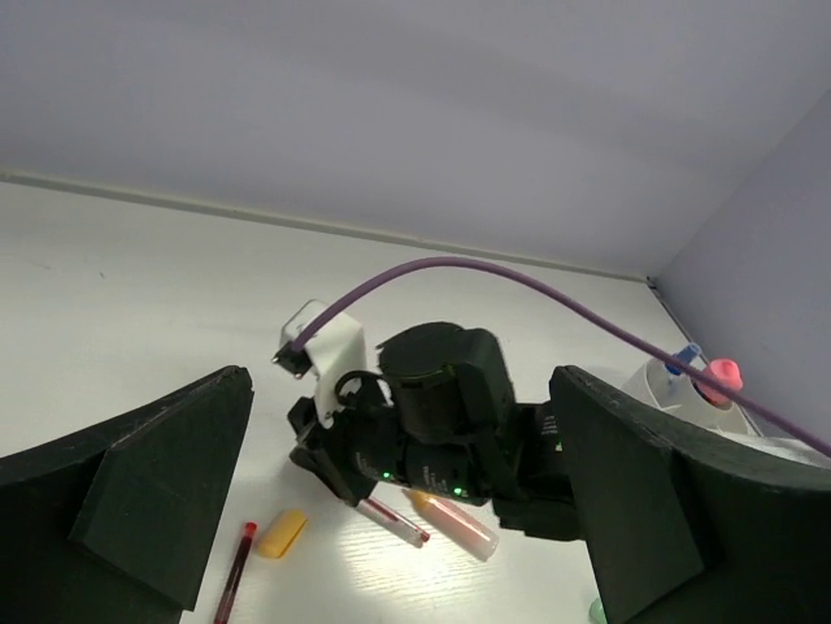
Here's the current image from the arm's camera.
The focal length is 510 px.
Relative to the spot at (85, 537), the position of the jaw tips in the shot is higher.
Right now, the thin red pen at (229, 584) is 33 centimetres from the gripper tips.
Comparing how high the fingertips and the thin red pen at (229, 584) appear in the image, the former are higher.
